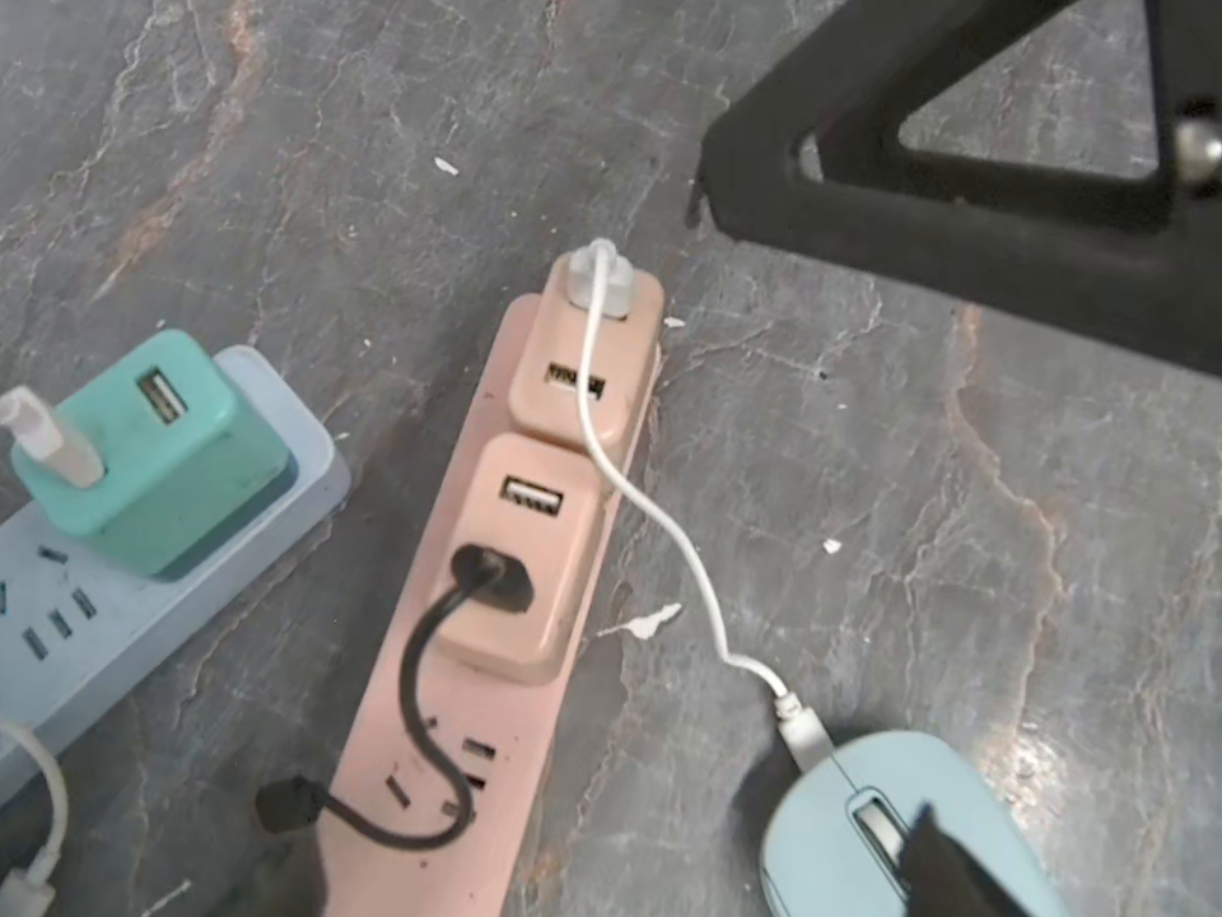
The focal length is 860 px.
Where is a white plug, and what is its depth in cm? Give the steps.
Location: (42, 433)
Edge pixels: (3, 396), (96, 483)
Span in pixels = √((96 − 3)² + (483 − 396)²) = 127 px
Real span ≈ 2.3 cm
Distance from the camera = focal length × real span / span in pixels = 860 × 2.3 / 127 = 15.6 cm
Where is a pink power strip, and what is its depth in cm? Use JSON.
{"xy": [415, 911], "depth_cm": 18.4}
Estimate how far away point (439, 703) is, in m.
0.20
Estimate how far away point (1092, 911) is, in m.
0.22
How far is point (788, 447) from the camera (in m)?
0.25
